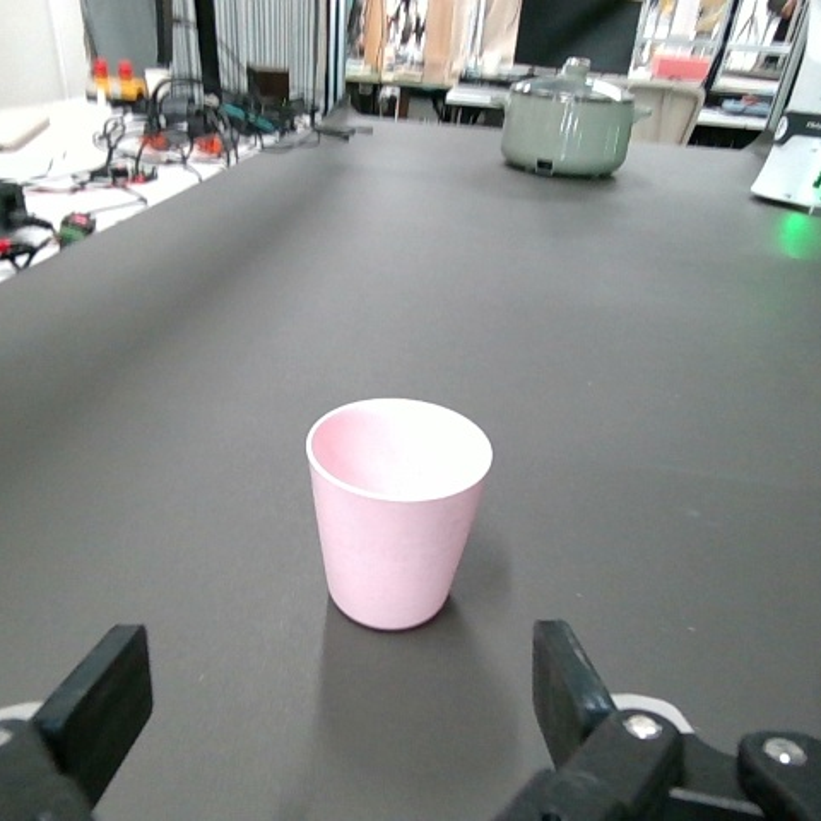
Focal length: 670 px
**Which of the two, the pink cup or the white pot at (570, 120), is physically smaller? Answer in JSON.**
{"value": "pink cup"}

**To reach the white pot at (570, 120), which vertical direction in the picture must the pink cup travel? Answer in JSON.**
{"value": "up"}

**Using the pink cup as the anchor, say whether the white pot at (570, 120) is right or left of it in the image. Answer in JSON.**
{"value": "right"}

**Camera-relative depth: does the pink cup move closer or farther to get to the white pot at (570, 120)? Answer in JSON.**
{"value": "farther"}

